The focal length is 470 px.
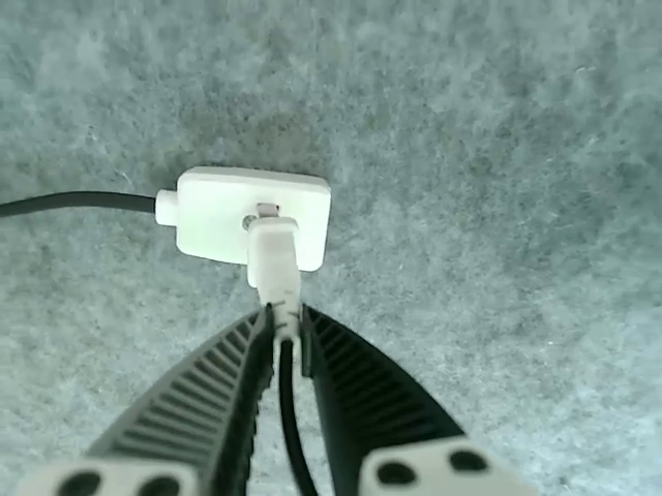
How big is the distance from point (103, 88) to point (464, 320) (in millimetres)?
169

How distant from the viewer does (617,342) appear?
0.21 meters

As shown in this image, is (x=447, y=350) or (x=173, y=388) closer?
(x=173, y=388)

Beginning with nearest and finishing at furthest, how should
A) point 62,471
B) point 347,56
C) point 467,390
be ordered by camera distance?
point 62,471, point 347,56, point 467,390

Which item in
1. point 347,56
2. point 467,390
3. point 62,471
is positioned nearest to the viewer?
point 62,471

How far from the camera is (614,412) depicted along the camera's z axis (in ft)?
0.77

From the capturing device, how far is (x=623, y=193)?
0.18 m

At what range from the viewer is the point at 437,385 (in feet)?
0.72

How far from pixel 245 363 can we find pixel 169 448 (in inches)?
1.08

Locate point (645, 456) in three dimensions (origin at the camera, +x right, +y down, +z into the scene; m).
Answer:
(0.176, 0.115, 0.253)

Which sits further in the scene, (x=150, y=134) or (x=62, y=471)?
(x=150, y=134)

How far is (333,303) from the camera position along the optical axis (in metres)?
0.20

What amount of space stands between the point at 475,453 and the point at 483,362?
14.7 cm

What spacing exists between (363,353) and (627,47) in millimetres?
141

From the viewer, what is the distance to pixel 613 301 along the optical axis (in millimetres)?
205

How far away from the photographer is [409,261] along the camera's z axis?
7.58 inches

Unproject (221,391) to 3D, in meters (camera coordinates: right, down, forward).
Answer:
(-0.020, 0.030, 0.096)

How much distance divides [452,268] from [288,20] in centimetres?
11.3

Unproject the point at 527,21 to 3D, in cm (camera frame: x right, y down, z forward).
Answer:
(6.7, -7.3, 15.4)

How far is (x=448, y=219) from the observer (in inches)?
7.27

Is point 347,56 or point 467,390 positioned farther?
point 467,390

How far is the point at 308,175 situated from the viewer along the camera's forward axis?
0.18 metres

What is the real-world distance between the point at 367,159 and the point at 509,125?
5.1 cm
